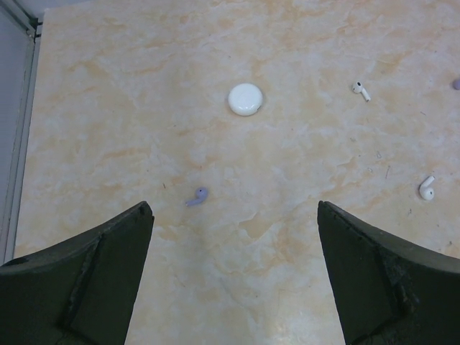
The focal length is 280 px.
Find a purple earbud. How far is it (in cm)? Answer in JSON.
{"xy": [202, 192], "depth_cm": 37.0}
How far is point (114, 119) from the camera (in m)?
0.427
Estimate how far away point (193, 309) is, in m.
0.329
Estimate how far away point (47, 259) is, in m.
0.076
